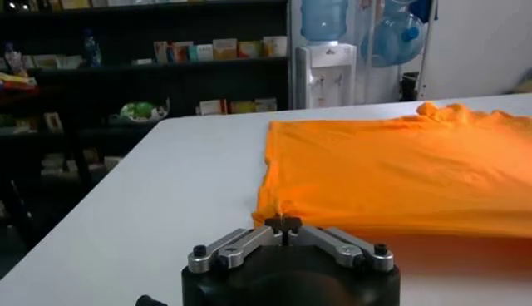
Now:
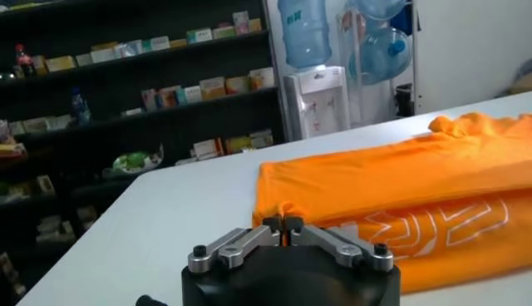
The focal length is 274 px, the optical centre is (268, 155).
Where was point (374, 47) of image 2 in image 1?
[389, 30]
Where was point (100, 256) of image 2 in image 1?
[136, 176]
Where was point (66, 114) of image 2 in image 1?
[77, 54]
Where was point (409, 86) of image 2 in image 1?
[416, 74]
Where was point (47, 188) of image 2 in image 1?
[54, 125]
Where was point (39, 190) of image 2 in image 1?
[45, 127]
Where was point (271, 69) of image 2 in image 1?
[285, 38]
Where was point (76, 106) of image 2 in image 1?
[89, 48]
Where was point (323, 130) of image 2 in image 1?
[327, 105]
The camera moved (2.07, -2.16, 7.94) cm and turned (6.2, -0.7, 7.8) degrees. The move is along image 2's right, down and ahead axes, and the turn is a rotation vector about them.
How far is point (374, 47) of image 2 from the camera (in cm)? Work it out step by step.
Same point in image 1: (389, 30)
Lens distortion: small
Without the rotation = (389, 30) rotated by (-6.2, 0.7, -7.8) degrees = (372, 49)
Shift in x = 372 - 374 = -2 px, too small to triangulate
Depth: about 152.0 cm
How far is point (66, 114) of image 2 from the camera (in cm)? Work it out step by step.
Same point in image 1: (77, 54)
Lens distortion: small
Without the rotation = (77, 54) rotated by (-6.2, 0.7, -7.8) degrees = (78, 112)
Shift in x = 78 - 66 = 12 px
Pixels from centre = 78 - 268 = -190 px
Depth = (focal length * move right - pixels from centre * move ahead) / shift = (274 * 2.07 - (-190) * 7.94) / 12 = (567.18 - (-1508.6)) / 12 = 2075.78 / 12 = 173.0 cm
